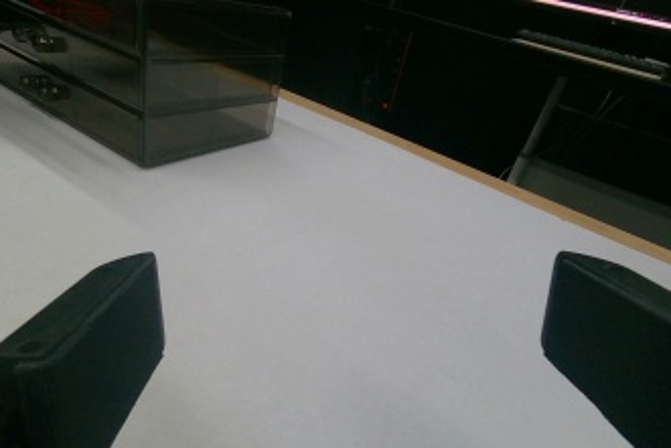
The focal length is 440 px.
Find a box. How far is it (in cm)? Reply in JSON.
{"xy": [130, 69], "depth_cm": 26.5}
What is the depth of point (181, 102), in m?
0.291
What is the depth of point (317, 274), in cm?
23.3
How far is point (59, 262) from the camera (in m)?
0.199
